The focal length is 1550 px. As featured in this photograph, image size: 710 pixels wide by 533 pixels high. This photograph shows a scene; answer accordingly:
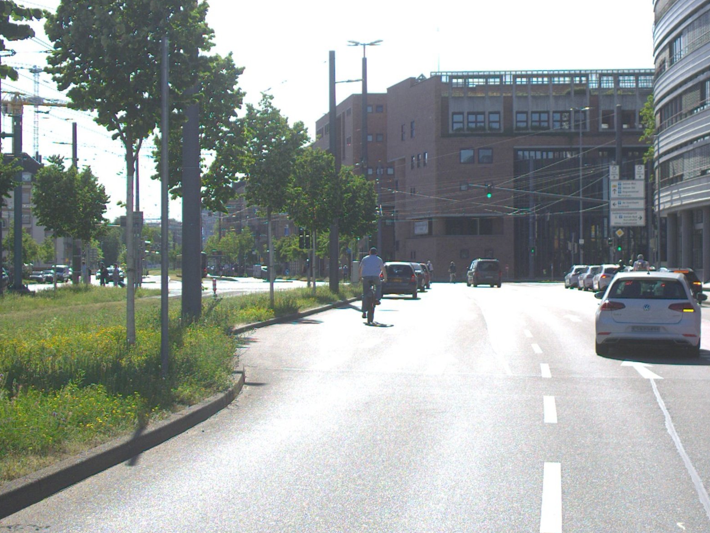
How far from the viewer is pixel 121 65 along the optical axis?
21710 mm

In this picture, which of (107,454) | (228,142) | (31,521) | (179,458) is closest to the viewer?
(31,521)

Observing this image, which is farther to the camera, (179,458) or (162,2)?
(162,2)

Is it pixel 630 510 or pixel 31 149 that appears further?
pixel 31 149

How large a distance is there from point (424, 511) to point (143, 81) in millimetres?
13851

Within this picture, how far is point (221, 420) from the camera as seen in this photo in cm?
1413

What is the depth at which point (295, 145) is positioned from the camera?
147ft

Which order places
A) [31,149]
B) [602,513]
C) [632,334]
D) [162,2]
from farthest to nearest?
[31,149], [632,334], [162,2], [602,513]

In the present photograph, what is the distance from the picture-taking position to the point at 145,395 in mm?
13985

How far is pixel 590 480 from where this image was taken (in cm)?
1077

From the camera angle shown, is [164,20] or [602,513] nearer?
[602,513]

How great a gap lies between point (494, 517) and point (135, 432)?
12.1ft

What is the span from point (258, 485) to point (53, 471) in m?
1.31

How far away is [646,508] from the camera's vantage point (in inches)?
377

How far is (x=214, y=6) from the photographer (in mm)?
22732

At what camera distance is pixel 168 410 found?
42.7 feet

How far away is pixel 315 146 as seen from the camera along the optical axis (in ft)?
151

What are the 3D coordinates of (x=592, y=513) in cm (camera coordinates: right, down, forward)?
(142, 147, 931)

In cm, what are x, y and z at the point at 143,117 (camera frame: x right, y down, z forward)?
(-300, -209, 2204)

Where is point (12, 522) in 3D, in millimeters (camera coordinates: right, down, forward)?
(-1875, 1395, 8544)

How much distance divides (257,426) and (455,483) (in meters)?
3.69

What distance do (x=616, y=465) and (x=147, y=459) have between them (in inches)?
139

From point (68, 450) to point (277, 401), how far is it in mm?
5606
